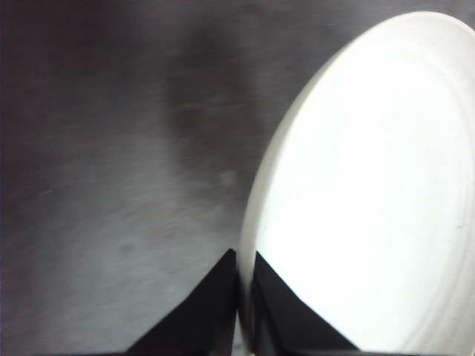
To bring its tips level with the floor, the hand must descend 12.9 centimeters.
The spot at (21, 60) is 0.0 centimeters above the floor.
